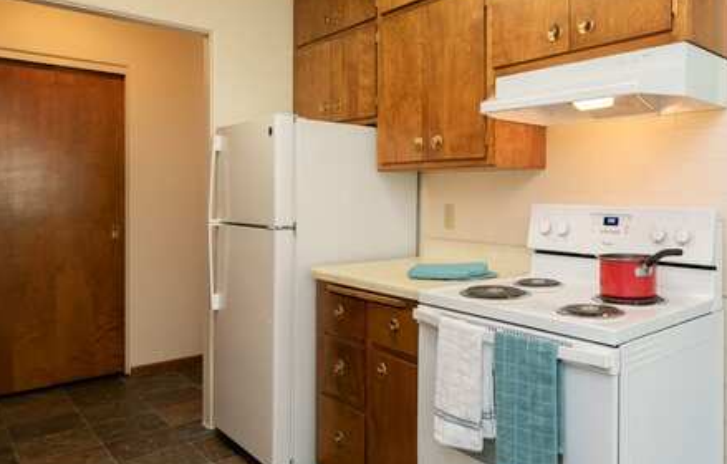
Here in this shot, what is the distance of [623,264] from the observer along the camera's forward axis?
170 cm

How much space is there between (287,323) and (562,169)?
1355 millimetres

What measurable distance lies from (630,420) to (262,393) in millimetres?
1727

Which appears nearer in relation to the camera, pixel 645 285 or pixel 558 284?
pixel 645 285

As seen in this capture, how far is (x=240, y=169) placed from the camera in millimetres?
2844

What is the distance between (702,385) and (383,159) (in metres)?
1.67

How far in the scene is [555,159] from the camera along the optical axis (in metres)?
2.34

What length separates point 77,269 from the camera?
398cm

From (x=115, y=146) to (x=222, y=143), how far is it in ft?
4.83

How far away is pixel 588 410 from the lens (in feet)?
4.55

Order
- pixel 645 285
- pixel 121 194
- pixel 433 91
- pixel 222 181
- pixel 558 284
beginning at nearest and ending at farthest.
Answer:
pixel 645 285 < pixel 558 284 < pixel 433 91 < pixel 222 181 < pixel 121 194

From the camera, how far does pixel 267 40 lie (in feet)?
11.2

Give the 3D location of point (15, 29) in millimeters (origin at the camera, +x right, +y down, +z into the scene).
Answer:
(-2103, -1231, 3704)

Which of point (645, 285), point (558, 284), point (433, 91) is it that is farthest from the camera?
point (433, 91)

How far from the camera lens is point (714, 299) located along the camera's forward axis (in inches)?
67.3

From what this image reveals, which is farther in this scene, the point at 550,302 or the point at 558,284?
the point at 558,284

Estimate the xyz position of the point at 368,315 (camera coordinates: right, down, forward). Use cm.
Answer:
(2, 33, 230)

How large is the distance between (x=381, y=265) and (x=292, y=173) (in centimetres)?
59

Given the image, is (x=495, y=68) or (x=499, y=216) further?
(x=499, y=216)

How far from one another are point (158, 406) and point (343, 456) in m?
1.60

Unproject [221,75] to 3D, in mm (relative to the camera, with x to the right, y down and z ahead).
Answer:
(-769, -852, 3243)

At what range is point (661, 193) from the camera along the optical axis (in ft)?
6.42

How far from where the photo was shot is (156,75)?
13.7ft
